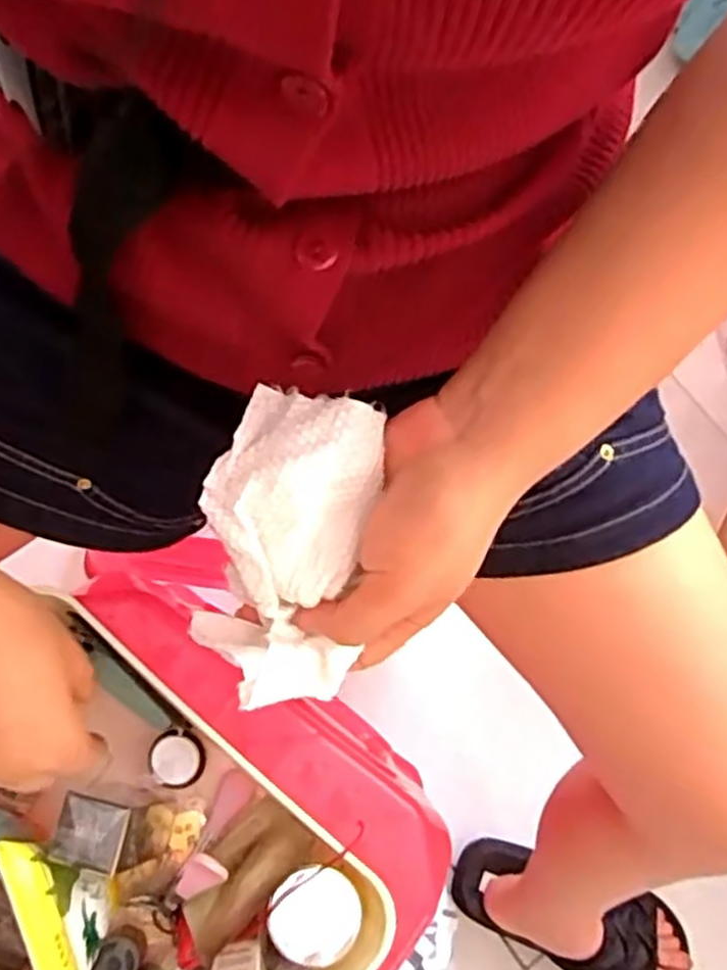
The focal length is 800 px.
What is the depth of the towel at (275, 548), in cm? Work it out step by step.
Endpoints: (294, 393), (251, 711)
True size ≈ 12.9 cm
Size in pixels = sqrt((294 - 251)^2 + (711 - 393)^2) = 321 px
Depth = focal length * true size / size in pixels = 800 * 12.9 / 321 = 32.1 cm
